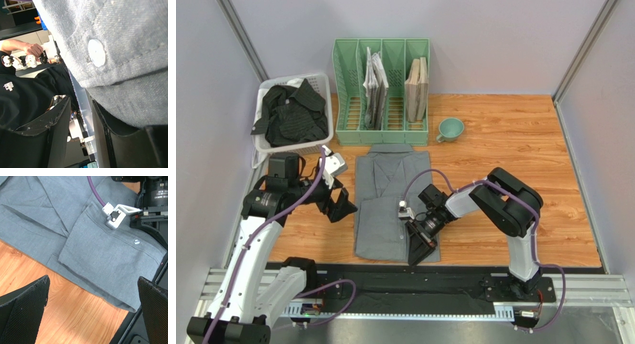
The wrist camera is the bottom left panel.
How far apart are the fingertips and the grey shirt at <100, 253>? -> 197 mm
